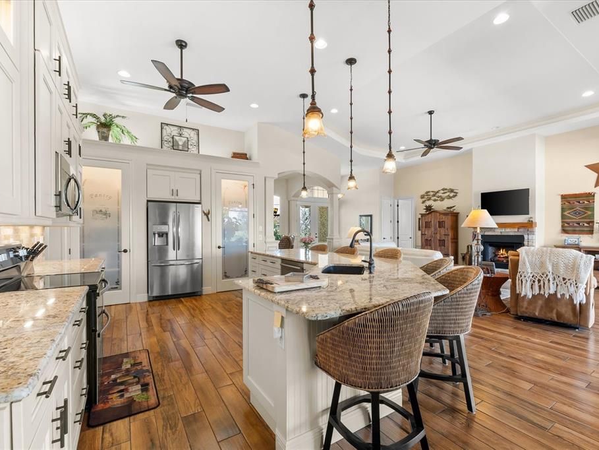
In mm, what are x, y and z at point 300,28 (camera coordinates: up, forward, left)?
(2171, 3236, -17)

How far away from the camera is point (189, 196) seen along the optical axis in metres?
5.38

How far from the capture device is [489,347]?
9.71 feet

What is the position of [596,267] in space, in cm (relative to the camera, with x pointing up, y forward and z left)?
(-82, 554, -575)

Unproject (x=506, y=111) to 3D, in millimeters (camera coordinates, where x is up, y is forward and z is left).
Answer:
(2257, 5746, -4133)

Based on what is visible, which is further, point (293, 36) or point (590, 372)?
point (293, 36)

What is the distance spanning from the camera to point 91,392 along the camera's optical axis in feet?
6.71

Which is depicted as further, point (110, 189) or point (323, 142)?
point (323, 142)

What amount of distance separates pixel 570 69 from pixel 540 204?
3.17 meters

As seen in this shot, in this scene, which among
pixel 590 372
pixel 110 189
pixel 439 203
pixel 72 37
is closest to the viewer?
pixel 590 372

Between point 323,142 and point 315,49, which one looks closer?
point 315,49

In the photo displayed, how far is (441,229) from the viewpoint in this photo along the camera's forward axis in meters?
7.98

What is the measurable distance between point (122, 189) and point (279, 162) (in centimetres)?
294

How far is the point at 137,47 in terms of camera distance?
3.57 metres

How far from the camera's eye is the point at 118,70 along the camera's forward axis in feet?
13.3

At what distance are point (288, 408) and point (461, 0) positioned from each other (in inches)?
148

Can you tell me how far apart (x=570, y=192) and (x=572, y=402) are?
6.00 m

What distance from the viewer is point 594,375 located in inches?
93.9

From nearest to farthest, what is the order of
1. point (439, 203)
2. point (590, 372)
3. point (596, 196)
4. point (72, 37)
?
point (590, 372) → point (72, 37) → point (596, 196) → point (439, 203)

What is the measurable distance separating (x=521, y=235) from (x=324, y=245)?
16.0 feet

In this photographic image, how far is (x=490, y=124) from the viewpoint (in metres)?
6.35

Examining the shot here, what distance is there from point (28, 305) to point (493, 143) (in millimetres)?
8504

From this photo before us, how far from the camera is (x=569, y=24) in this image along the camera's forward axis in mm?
2851
